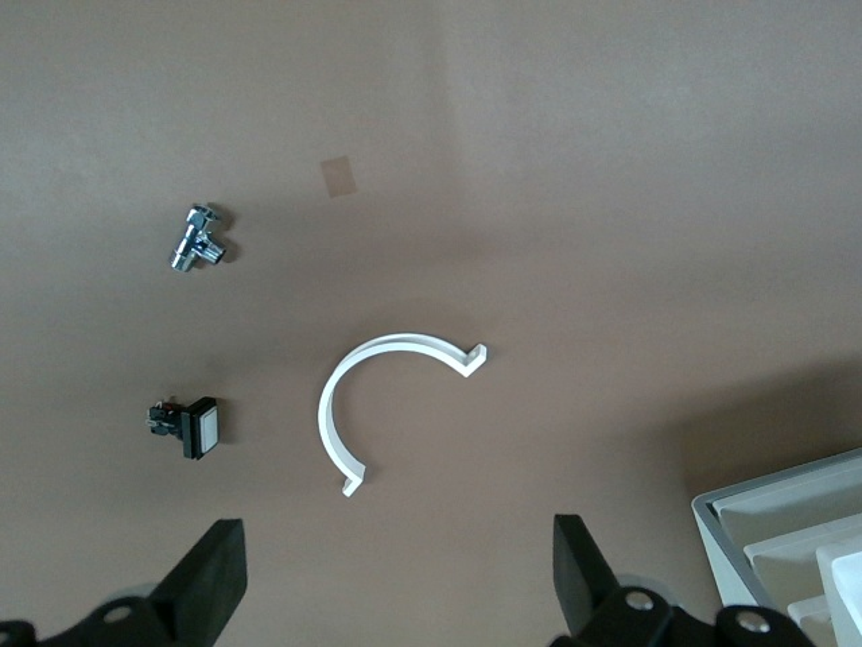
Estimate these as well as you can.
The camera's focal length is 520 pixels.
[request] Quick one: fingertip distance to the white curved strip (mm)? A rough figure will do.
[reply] 298
